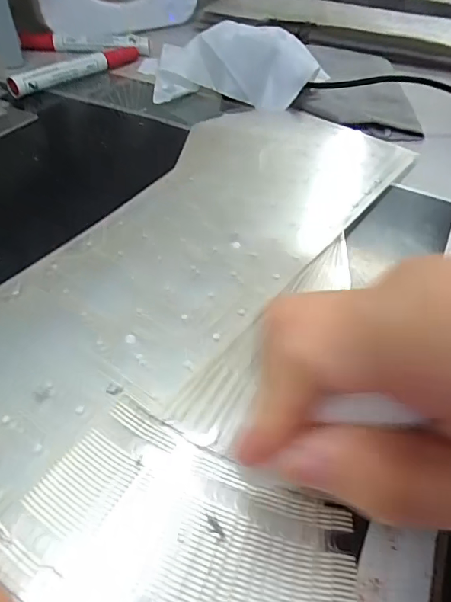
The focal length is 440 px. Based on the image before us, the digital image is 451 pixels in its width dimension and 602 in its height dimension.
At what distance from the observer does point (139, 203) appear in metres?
0.26

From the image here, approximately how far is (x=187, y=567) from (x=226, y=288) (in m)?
0.12

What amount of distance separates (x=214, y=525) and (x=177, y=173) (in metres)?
0.21

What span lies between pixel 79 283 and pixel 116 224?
0.163 feet

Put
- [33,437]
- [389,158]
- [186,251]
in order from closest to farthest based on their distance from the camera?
[33,437], [186,251], [389,158]

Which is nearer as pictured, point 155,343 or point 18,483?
point 18,483

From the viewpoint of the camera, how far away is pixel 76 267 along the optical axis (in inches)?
8.69

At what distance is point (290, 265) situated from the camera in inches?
8.73

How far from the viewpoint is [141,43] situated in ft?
1.50

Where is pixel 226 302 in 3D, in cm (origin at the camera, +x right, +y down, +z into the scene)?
(0.1, 0.1, 20.4)

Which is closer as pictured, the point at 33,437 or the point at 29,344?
the point at 33,437

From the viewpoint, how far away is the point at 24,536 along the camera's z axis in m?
0.13

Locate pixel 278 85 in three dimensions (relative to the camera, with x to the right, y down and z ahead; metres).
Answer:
(0.043, -0.174, 0.356)

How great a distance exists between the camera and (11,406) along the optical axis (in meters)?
0.17

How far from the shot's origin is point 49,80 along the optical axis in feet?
1.26

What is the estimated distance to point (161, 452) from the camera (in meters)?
0.15

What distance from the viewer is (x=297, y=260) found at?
22.5 cm

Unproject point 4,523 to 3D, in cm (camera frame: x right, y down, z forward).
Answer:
(-6.8, 6.9, 13.6)

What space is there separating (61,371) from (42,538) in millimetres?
62

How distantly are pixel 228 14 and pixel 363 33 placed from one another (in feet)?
0.53

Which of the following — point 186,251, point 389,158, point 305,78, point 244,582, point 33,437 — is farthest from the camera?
point 305,78

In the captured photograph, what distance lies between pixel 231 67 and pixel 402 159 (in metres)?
0.16

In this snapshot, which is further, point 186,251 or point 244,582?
point 186,251
